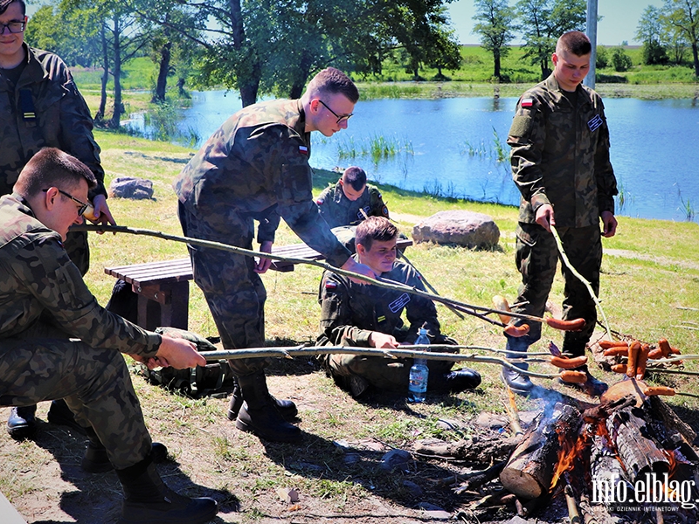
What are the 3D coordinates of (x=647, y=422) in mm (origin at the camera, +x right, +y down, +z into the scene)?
(1406, 758, 3231)

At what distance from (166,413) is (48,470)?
867 mm

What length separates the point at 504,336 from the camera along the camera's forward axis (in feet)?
19.5

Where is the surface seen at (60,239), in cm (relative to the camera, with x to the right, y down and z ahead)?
(-117, -9, 273)

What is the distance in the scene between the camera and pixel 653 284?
307 inches

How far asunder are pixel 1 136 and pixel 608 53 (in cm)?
6098

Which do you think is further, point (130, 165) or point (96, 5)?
point (96, 5)

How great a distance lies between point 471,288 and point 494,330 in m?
1.30

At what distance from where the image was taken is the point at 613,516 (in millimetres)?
3057

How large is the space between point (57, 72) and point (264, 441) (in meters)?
2.46

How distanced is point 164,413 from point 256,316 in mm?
940

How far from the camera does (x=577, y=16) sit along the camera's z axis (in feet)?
156

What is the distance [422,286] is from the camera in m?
5.48

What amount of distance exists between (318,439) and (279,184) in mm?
1568

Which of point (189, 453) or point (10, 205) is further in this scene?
point (189, 453)

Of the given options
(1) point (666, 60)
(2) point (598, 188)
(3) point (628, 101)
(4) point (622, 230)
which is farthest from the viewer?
(1) point (666, 60)

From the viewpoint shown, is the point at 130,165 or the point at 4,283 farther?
the point at 130,165

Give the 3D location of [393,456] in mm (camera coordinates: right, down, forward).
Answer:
(251, 1106, 3861)

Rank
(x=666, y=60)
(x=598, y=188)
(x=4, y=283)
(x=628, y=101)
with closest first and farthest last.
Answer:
(x=4, y=283) < (x=598, y=188) < (x=628, y=101) < (x=666, y=60)

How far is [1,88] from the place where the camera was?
3.71 m

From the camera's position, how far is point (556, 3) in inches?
1945

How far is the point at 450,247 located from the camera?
9.27m

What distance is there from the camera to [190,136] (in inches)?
988
